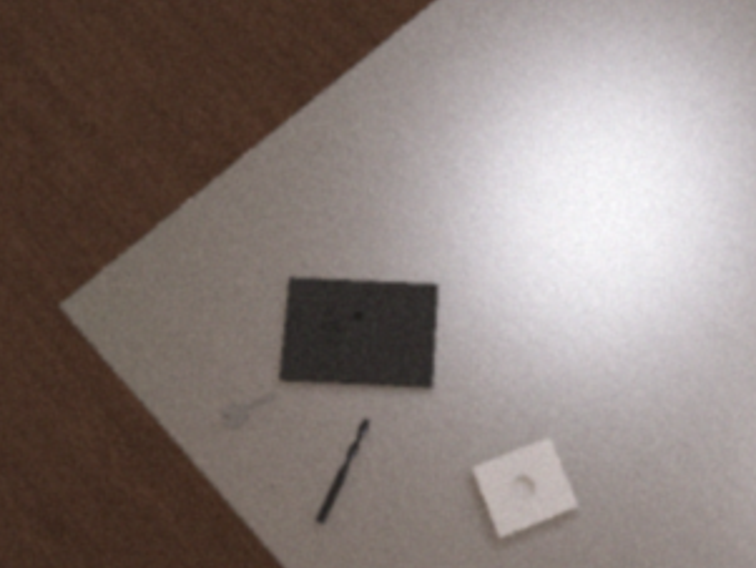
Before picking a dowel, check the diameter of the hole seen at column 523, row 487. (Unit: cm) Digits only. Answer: 2.0
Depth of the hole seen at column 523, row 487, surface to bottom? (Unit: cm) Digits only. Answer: 0.6
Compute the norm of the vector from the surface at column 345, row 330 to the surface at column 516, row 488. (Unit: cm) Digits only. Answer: 20.3
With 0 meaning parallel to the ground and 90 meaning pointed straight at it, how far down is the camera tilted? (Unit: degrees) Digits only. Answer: 71
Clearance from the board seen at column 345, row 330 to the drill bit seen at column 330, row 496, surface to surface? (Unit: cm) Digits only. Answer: 3.0
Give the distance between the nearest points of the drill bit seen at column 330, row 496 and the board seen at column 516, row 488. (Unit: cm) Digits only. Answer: 9.5
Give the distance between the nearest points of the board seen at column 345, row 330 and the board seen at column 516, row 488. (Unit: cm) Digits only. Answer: 7.8
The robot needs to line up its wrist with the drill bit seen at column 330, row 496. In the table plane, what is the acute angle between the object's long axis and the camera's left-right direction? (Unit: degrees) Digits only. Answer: 65
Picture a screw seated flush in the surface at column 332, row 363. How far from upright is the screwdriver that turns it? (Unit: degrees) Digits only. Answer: 0
